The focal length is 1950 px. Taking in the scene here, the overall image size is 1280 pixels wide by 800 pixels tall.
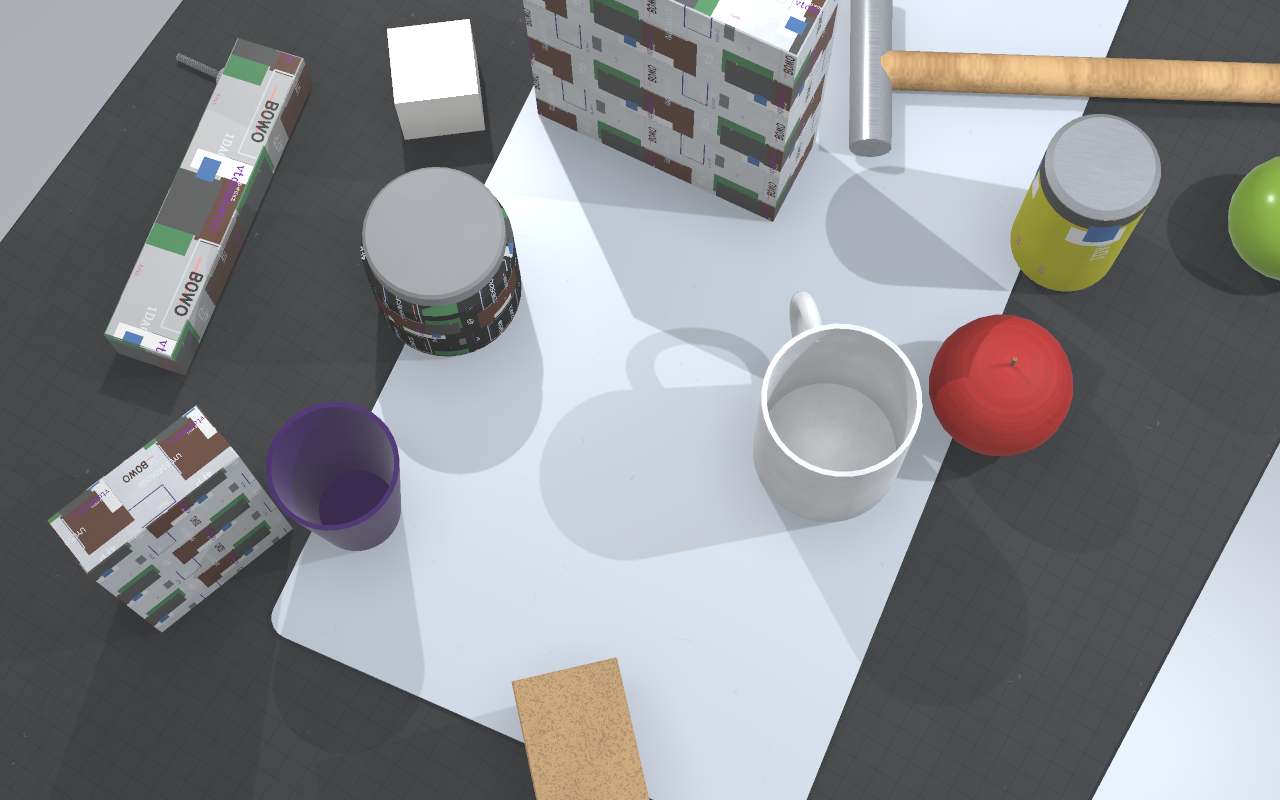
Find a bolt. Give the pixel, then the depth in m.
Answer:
(199, 66), 1.260 m

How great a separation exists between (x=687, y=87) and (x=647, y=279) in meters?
0.149

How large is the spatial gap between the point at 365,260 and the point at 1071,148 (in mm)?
412

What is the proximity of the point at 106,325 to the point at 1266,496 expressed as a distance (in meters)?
1.172

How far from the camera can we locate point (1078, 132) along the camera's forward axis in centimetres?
111.4

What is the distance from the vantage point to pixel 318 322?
1.215 metres

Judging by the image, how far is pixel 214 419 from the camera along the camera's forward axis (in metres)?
1.196

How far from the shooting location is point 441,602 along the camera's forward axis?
1.158 m

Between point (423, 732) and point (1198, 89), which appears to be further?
point (1198, 89)

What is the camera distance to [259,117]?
121.7 cm

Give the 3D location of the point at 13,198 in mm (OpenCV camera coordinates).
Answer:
(-644, -207, 2004)

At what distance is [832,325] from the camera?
109.9 cm

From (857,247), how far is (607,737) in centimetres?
36.1

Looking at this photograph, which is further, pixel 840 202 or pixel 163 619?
pixel 840 202

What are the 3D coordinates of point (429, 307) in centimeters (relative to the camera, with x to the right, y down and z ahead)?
(-12.2, -5.3, 112.7)

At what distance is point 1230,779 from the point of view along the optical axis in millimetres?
1817

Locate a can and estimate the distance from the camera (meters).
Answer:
[1084, 201], 1.101 meters

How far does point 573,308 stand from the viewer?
121.4cm

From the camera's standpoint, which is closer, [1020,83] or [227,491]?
[227,491]
